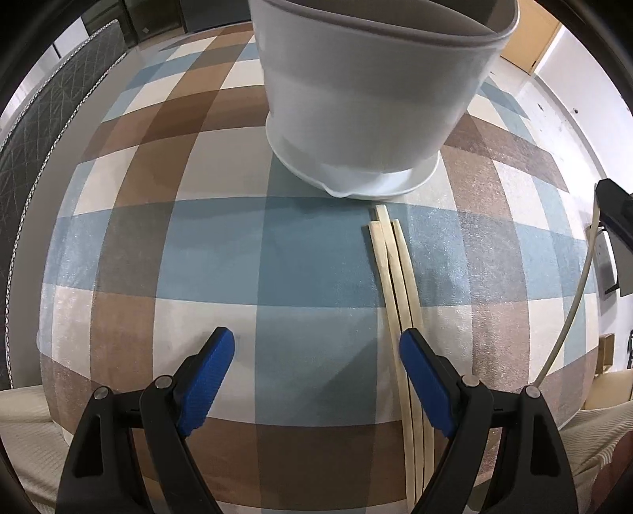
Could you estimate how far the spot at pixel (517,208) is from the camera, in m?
0.149 m

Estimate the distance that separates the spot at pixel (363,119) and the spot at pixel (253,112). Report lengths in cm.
12.4 cm

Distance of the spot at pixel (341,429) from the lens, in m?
0.106 m

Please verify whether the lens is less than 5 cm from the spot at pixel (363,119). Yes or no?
No

